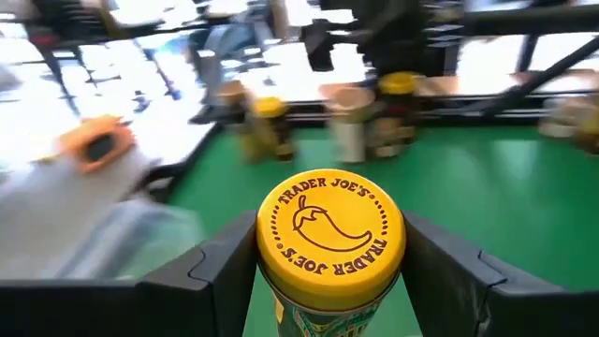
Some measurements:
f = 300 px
What's the remaining forward stroke to the bright yellow lid at column 269, row 107?
(A) 366 millimeters
(B) 675 millimeters
(C) 199 millimeters
A
I'm aiming for the bright yellow lid at column 269, row 107: left or right from here?
(A) left
(B) right
A
